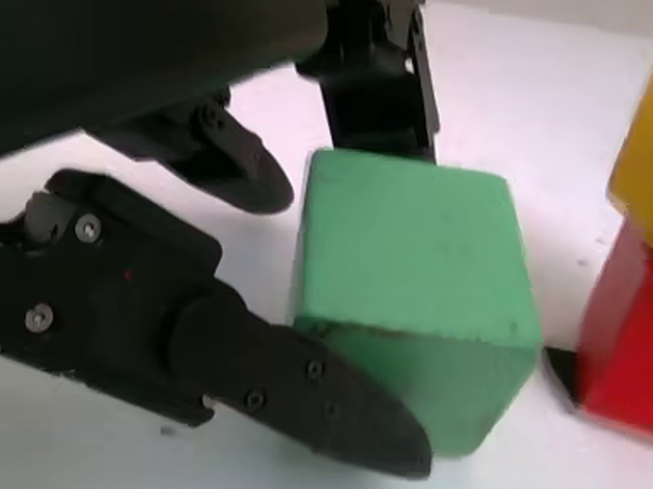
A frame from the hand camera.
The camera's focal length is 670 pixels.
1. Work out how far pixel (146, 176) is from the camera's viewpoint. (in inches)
About 9.9 inches.
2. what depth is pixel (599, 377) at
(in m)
It's roughly 0.188 metres from the lens.
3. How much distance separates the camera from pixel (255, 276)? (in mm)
Roughly 223 millimetres.
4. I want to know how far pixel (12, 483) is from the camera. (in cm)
Maybe 14.5 centimetres.
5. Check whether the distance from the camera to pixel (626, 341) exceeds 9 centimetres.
yes
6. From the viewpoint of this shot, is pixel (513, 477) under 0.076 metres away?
no
